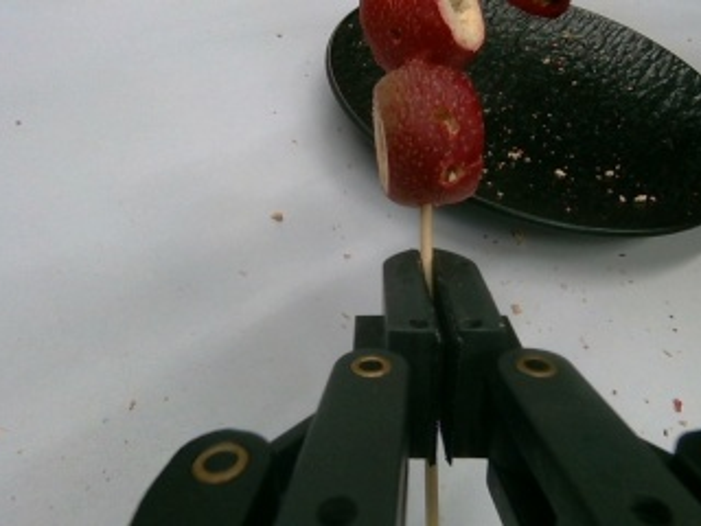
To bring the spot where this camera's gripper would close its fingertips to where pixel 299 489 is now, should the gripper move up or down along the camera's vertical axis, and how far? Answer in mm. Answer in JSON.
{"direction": "down", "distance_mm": 17}

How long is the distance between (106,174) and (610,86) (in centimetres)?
25.9

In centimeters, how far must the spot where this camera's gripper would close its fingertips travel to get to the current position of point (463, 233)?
8.6

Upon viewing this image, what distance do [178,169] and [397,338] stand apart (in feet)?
0.501

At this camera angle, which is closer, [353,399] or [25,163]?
[353,399]

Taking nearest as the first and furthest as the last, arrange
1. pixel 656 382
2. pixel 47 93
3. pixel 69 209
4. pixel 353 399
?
pixel 353 399 < pixel 656 382 < pixel 69 209 < pixel 47 93

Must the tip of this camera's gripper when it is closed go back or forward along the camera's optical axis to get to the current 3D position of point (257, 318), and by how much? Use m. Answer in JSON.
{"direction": "forward", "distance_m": 0.046}

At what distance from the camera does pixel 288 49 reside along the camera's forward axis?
0.267 metres

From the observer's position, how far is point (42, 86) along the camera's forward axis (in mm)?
224

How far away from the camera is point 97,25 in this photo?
0.263 m

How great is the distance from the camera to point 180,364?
14.6cm

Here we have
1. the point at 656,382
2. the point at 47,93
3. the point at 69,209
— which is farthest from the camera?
the point at 47,93

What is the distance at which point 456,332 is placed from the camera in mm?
76

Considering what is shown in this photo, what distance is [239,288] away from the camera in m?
0.165

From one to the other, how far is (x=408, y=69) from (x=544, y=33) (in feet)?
0.809

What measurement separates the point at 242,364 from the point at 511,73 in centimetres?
21.5

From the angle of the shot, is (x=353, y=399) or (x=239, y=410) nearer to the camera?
(x=353, y=399)

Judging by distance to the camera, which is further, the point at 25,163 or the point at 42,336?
the point at 25,163

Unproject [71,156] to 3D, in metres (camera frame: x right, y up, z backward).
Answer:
(-0.113, 0.043, -0.198)

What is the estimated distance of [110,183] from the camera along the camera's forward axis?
0.190 meters

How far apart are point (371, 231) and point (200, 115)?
10.2 cm

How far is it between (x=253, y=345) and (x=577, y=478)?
11.7 cm

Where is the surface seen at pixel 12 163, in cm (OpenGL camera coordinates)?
(-13.3, 3.9, -19.2)

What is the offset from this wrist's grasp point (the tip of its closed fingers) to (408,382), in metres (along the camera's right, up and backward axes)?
(-0.008, -0.011, 0.043)

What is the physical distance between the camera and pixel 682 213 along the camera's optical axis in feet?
0.589

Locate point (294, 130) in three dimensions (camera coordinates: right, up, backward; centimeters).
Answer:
(-2.6, 6.2, -22.2)

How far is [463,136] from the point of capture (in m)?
0.083
